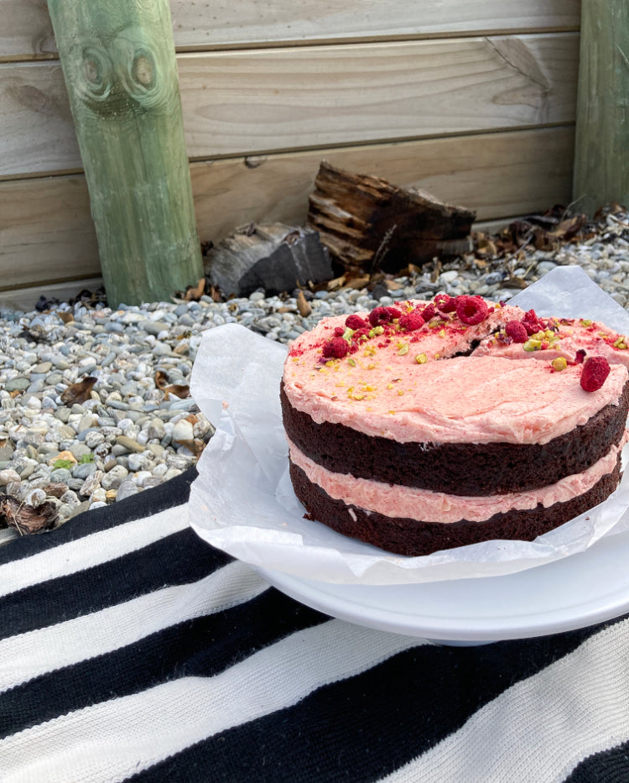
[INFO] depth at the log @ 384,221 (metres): 1.62
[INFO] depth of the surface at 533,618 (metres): 0.88
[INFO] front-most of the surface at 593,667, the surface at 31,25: surface at 593,667
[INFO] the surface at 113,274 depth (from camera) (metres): 1.53
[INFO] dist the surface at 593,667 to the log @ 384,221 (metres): 0.85
